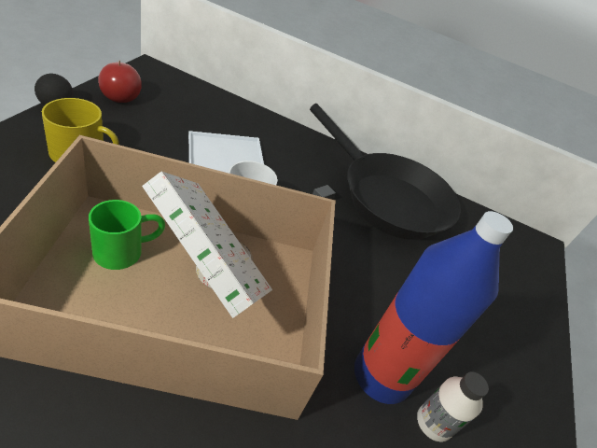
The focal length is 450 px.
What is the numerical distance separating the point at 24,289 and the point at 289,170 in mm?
523

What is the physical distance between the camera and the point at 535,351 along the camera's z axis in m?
0.75

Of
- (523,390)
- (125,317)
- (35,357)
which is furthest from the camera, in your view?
(523,390)

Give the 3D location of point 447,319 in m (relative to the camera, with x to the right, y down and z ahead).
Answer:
(0.159, 0.102, 0.482)

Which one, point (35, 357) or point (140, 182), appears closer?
point (35, 357)

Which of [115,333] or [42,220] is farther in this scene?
[42,220]

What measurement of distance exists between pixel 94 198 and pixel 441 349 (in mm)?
587

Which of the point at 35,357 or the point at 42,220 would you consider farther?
the point at 42,220

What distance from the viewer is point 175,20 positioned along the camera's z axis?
3.456 ft

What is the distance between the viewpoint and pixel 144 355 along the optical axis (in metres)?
0.51

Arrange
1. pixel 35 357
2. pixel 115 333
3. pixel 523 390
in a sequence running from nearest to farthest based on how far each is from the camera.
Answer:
pixel 115 333, pixel 35 357, pixel 523 390

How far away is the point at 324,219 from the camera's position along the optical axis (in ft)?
2.42

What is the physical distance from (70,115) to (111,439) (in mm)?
574

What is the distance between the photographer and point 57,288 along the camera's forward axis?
0.62 m

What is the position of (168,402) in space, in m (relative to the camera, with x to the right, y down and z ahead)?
(-0.159, 0.218, 0.552)

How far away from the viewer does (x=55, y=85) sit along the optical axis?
0.86 meters

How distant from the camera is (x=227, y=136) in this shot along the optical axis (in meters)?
0.96

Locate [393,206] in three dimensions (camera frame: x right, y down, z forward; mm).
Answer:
(195, -35, 931)

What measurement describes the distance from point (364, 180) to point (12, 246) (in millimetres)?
655

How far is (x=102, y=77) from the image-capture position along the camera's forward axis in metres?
0.92

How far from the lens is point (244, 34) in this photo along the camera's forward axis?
1006 millimetres

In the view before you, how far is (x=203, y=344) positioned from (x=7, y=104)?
7.299ft

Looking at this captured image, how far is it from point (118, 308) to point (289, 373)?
0.895 feet
